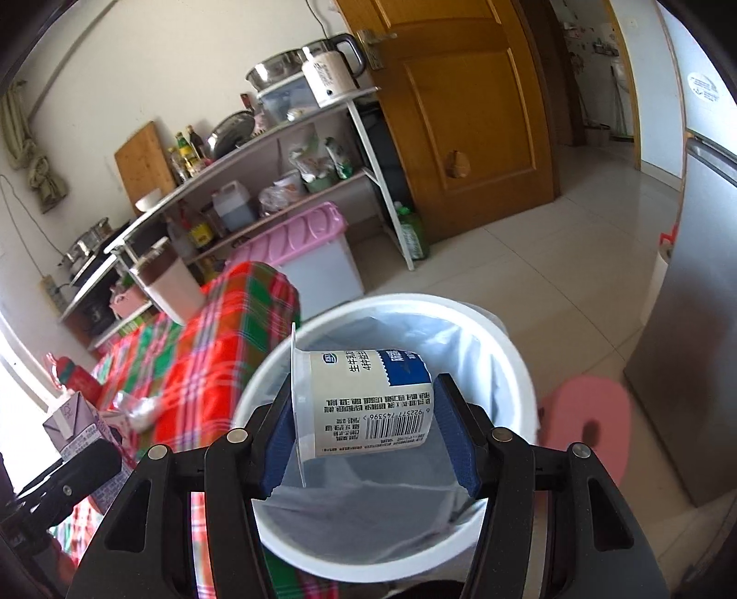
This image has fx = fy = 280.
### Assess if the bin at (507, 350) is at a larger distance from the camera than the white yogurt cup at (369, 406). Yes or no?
yes

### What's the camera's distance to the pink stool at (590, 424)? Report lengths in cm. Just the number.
36.5

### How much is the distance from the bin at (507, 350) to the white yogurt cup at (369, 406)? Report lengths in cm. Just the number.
12.6

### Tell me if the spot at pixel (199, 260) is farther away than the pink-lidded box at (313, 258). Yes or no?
yes

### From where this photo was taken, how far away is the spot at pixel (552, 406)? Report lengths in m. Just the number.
0.422

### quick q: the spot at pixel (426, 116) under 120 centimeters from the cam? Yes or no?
yes

